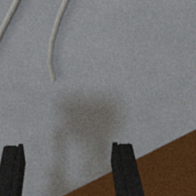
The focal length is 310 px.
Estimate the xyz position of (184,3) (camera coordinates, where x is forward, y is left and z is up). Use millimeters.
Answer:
(248, -69, 76)

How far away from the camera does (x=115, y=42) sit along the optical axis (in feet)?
0.866

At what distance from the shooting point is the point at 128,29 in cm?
25.7

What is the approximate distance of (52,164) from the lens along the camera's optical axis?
0.352 m

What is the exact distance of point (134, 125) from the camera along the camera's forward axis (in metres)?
0.326

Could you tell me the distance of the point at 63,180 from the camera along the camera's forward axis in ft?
1.218

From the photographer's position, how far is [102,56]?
0.271m

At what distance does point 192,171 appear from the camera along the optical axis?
184.8 centimetres

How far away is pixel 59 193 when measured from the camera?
15.17 inches

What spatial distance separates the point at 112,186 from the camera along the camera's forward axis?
1.884m
